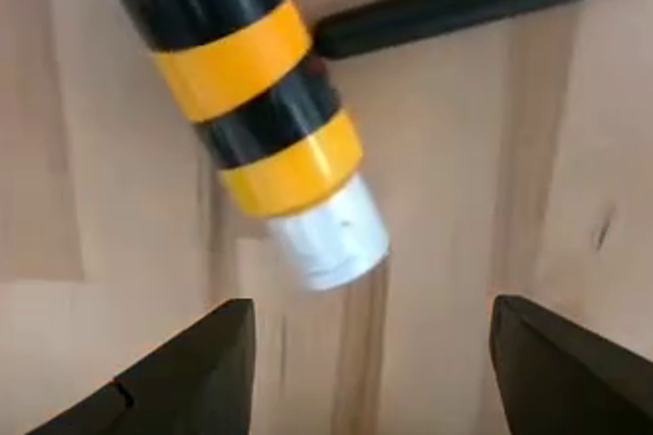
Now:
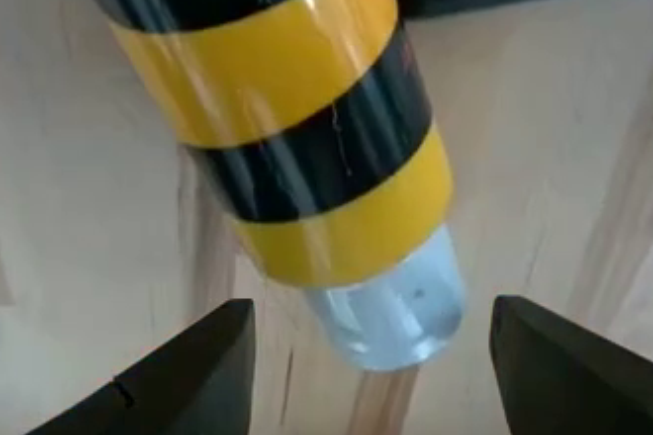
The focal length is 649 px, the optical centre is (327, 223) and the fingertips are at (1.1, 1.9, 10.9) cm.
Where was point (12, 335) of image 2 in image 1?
[85, 306]
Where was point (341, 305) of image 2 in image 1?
[298, 231]
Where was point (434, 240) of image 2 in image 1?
[352, 189]
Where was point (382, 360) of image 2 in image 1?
[332, 277]
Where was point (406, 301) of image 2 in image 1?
[337, 228]
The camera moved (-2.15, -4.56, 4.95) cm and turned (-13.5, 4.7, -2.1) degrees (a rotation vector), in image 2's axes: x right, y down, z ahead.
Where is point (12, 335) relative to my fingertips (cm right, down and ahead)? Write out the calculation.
Same point in image 1: (85, 306)
Lens distortion: small
Corrected for the turn = (85, 306) rotated by (13.5, -4.7, 2.1) degrees = (22, 142)
Parallax in y = 142 - 335 = -193 px
Pixels from centre = 142 - 223 = -81 px
Depth = (focal length * move down - pixels from centre * move ahead) / parallax = (649 * (-4.56) - (-81) * 4.95) / (-193) = (-2959.44 - (-400.95)) / (-193) = -2558.49 / (-193) = 13.3 cm
Right of the camera = (x - centre x) * depth / focal length = (12 - 327) * 13.3 / 649 = -6.5 cm
Down from the camera = (y - centre y) * depth / focal length = (335 - 223) * 13.3 / 649 = 2.3 cm
From the fingertips = (right, down, depth) - fingertips = (-6.5, 2.3, 13.3) - (1.1, 1.9, 10.9) = (-7.6, 0.4, 2.4) cm
Is that point where the fingertips would close? no
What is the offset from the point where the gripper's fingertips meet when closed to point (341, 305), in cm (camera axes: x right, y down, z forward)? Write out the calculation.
Same point in image 1: (298, 231)
Lens distortion: small
Corrected for the turn = (298, 231) rotated by (13.5, -4.7, 2.1) degrees = (245, 73)
Parallax in y = 73 - 305 = -232 px
Pixels from centre = 73 - 223 = -150 px
Depth = (focal length * move down - pixels from centre * move ahead) / parallax = (649 * (-4.56) - (-150) * 4.95) / (-232) = (-2959.44 - (-742.5)) / (-232) = -2216.94 / (-232) = 9.6 cm
Right of the camera = (x - centre x) * depth / focal length = (341 - 327) * 9.6 / 649 = 0.2 cm
Down from the camera = (y - centre y) * depth / focal length = (305 - 223) * 9.6 / 649 = 1.2 cm
From the fingertips = (right, down, depth) - fingertips = (0.2, 1.2, 9.6) - (1.1, 1.9, 10.9) = (-0.9, -0.7, -1.3) cm
Is that point where the fingertips would close? maybe
